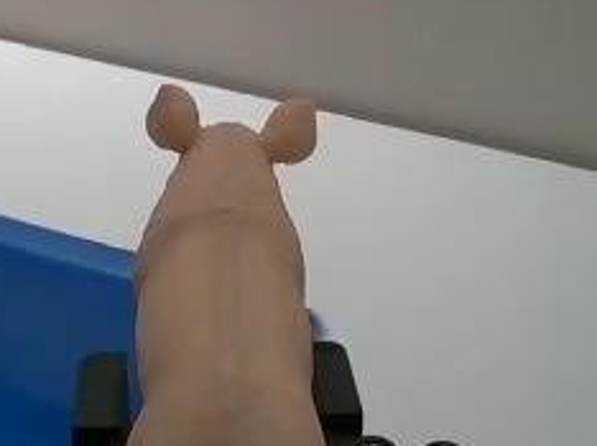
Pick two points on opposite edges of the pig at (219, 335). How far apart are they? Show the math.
True size ≈ 2.6 cm
Opposite edges: (137, 330), (312, 341)
Size in the image = sqrt((312 - 137)^2 + (341 - 330)^2) = 175 px
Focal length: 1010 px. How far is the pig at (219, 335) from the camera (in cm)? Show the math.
Distance = focal length * true size / size in the image = 1010 * 2.6 / 175 = 15.0 cm
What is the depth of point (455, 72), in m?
0.54
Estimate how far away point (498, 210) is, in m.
0.49
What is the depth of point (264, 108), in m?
0.57
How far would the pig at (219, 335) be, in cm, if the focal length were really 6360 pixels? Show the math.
Distance = focal length * true size / size in the image = 6360 * 2.6 / 175 = 94.5 cm
